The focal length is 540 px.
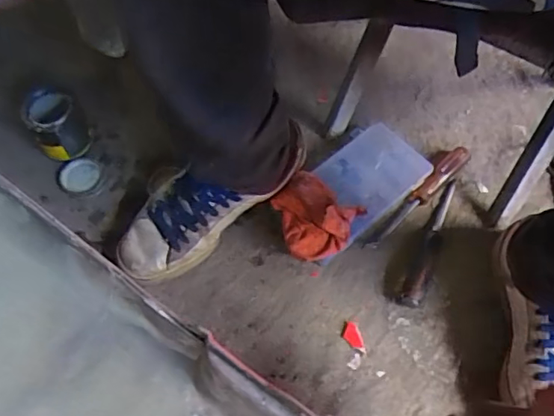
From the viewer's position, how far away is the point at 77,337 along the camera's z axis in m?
0.483

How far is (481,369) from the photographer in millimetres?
622

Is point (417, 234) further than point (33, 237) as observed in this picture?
Yes

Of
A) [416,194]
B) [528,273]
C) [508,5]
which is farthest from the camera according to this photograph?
[416,194]

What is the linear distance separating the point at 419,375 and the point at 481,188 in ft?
0.907

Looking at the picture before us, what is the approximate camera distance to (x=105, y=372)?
484 mm

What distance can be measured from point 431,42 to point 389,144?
240 millimetres

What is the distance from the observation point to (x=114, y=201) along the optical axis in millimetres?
721

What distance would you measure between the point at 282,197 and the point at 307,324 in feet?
0.519

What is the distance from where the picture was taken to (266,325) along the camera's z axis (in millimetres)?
650

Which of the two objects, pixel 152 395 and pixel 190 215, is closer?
pixel 152 395

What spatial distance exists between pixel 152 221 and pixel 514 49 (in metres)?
0.470

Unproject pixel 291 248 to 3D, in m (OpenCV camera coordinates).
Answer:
(0.018, 0.049, 0.652)

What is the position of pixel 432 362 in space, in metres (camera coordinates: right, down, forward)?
(0.183, 0.181, 0.630)

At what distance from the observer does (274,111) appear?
55.1 centimetres

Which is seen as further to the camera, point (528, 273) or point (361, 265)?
point (361, 265)

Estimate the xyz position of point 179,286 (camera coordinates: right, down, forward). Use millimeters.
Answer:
(-122, 98, 673)

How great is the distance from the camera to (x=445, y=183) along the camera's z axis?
73.4 centimetres

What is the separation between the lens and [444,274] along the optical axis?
680 millimetres

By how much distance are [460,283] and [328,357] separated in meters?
0.194

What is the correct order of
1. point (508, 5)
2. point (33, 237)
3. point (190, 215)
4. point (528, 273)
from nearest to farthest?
point (508, 5) < point (33, 237) < point (528, 273) < point (190, 215)

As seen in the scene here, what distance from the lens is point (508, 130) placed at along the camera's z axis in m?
0.788

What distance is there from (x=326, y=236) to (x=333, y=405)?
0.638 ft
